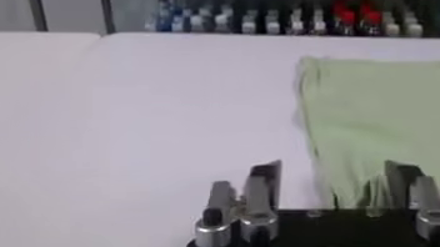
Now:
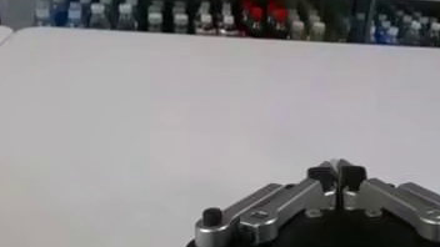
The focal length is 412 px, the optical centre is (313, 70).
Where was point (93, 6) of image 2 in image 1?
[192, 19]
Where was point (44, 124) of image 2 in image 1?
[105, 130]
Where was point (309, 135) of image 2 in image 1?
[384, 147]
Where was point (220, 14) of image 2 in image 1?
[311, 21]
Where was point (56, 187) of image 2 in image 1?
[101, 198]
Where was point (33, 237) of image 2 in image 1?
out of view
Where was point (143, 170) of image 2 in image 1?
[190, 183]
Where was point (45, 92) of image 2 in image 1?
[114, 98]
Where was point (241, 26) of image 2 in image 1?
[334, 32]
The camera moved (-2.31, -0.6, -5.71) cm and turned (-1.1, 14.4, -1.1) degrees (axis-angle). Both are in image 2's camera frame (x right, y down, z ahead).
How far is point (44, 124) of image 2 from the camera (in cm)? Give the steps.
Match in image 1: (105, 130)
Lens distortion: small
Corrected for the turn = (105, 130) rotated by (1.1, -14.4, 1.1) degrees = (-48, 126)
Disparity in x = -48 - 44 = -92 px
Pixels from centre = -48 - 313 = -361 px
Depth = (focal length * move right - pixels from centre * move ahead) / disparity = (412 * (-2.31) - (-361) * (-5.71)) / (-92) = (-951.72 - 2061.31) / (-92) = -3013.03 / (-92) = 32.8 cm
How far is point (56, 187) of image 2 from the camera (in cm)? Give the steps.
Match in image 1: (101, 198)
Lens distortion: small
Corrected for the turn = (101, 198) rotated by (1.1, -14.4, 1.1) degrees = (-54, 207)
Disparity in x = -54 - 56 = -110 px
Pixels from centre = -54 - 313 = -367 px
Depth = (focal length * move right - pixels from centre * move ahead) / disparity = (412 * (-2.31) - (-367) * (-5.71)) / (-110) = (-951.72 - 2095.57) / (-110) = -3047.29 / (-110) = 27.7 cm
